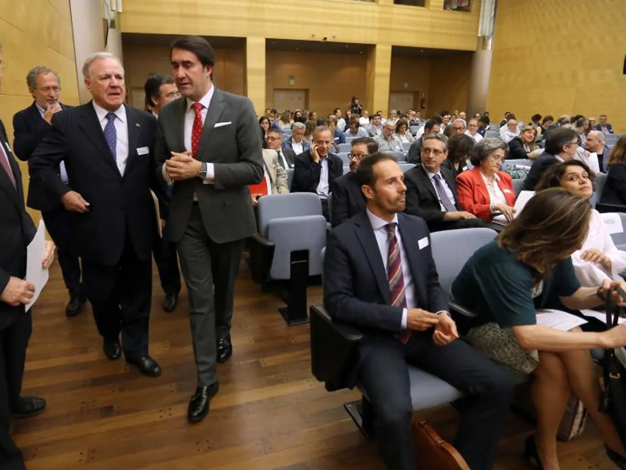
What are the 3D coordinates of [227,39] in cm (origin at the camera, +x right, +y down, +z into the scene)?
(-271, -620, 1404)

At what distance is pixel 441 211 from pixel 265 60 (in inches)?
603

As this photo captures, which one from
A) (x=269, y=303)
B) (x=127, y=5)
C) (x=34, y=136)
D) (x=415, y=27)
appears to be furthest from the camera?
(x=415, y=27)

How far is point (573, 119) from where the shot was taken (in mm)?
10532

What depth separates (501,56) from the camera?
16.1m

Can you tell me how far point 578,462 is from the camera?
1.92 meters

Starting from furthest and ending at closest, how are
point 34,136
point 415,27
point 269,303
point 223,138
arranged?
point 415,27, point 269,303, point 34,136, point 223,138

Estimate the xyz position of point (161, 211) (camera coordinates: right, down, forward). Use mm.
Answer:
(-903, -138, 2621)

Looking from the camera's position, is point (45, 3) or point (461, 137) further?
point (45, 3)

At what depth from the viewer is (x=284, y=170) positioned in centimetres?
429

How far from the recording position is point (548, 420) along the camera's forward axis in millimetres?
1795

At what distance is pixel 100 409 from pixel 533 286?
2056mm

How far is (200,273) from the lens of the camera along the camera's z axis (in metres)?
2.11

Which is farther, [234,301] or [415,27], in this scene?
[415,27]

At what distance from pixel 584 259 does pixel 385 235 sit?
1053 mm

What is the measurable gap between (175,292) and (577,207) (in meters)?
2.65

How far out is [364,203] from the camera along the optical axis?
2.89 metres

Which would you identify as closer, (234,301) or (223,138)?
(223,138)

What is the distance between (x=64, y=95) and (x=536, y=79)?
47.3 feet

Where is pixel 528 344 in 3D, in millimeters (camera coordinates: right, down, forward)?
(779, 395, 1637)

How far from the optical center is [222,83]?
54.9 feet

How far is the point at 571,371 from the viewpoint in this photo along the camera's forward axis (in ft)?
5.77

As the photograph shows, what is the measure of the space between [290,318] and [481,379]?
1626 millimetres
